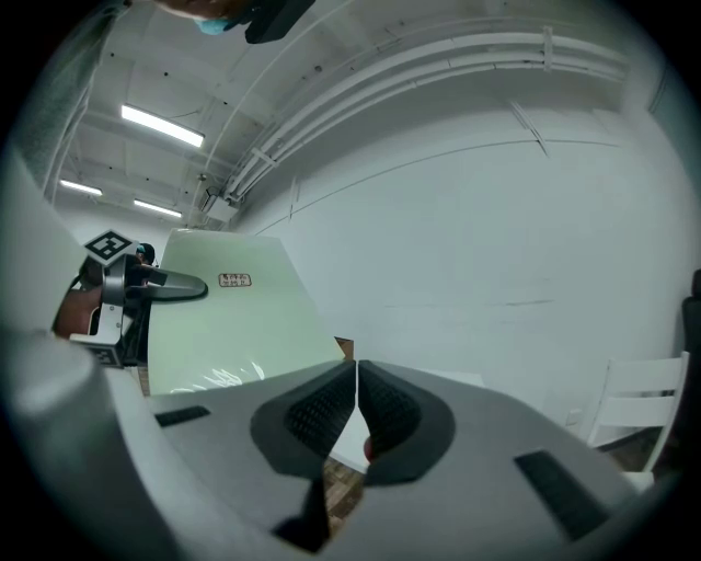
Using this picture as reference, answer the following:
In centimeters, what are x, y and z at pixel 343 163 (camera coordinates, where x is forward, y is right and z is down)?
(154.9, -11.1, -122.4)

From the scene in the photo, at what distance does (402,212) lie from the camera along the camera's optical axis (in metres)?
1.104

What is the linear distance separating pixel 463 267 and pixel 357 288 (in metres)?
0.713

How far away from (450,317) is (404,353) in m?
0.350

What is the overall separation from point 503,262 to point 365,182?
1.212 meters

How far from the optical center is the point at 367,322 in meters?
1.122

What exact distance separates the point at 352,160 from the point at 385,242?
1.045m

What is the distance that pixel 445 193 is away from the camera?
0.949m

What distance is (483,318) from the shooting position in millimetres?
742

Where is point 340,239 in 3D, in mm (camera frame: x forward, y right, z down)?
(1381, -117, -339)

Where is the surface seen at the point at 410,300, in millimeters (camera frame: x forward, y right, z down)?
(985, 346, 132)

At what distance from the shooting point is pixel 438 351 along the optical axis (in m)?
0.840

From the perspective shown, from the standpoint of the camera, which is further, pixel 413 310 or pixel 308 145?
pixel 308 145

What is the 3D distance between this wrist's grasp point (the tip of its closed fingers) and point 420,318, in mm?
937

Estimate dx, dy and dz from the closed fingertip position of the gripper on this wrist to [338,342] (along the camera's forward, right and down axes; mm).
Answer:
(768, -75, 293)

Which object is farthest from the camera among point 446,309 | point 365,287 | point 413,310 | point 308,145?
point 308,145

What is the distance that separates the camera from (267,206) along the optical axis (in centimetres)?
239.4

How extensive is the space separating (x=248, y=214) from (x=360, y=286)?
312.0 cm

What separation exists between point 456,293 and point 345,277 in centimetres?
78.1

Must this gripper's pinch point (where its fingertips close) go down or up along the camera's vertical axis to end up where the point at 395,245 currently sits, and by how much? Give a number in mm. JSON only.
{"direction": "up", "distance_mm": 279}

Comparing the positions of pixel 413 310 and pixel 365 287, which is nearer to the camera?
pixel 413 310

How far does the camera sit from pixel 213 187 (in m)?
2.399

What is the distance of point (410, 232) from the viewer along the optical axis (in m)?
1.053

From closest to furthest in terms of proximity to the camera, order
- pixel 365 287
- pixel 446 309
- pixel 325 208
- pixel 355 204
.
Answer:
pixel 446 309 → pixel 365 287 → pixel 355 204 → pixel 325 208

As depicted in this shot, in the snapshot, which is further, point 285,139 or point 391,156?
point 285,139

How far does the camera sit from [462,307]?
0.812 m

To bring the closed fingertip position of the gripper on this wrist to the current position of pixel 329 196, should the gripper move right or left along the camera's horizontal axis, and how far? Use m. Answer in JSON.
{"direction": "left", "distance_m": 0.243}
